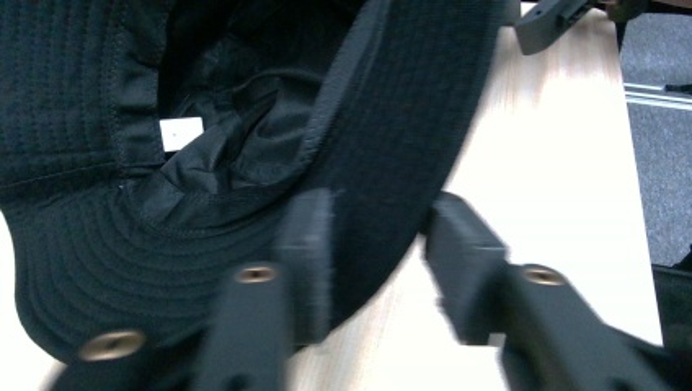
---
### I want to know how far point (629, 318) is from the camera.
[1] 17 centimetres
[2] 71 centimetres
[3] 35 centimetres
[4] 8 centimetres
[1] 17 centimetres

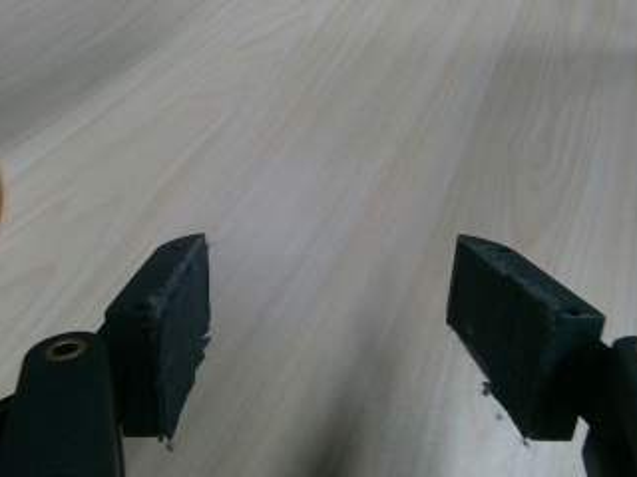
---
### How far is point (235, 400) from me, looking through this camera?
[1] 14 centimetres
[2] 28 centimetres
[1] 14 centimetres

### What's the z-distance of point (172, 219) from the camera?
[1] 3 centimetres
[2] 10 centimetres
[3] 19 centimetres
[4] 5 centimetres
[3] 19 centimetres

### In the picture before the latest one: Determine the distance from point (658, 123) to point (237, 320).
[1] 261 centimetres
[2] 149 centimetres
[2] 149 centimetres

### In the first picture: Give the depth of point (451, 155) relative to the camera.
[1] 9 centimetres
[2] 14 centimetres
[1] 9 centimetres

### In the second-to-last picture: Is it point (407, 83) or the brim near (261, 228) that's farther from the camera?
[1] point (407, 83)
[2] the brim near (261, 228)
[2] the brim near (261, 228)

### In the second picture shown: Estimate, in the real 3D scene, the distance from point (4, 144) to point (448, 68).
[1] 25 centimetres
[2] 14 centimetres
[1] 25 centimetres

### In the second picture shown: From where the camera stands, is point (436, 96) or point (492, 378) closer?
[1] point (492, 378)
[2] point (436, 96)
[1] point (492, 378)

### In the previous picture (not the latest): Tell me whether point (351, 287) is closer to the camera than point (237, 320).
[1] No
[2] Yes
[1] No

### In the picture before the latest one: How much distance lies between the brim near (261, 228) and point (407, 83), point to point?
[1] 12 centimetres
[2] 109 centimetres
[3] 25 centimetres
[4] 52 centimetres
[1] 12 centimetres

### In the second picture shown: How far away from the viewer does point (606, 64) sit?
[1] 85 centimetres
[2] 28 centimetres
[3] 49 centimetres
[2] 28 centimetres

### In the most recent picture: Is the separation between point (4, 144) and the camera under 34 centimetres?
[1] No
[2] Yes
[2] Yes

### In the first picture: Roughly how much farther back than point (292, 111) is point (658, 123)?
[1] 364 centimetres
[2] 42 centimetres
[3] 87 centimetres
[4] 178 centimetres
[3] 87 centimetres

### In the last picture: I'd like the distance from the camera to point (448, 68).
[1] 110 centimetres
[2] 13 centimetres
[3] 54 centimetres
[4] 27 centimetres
[4] 27 centimetres

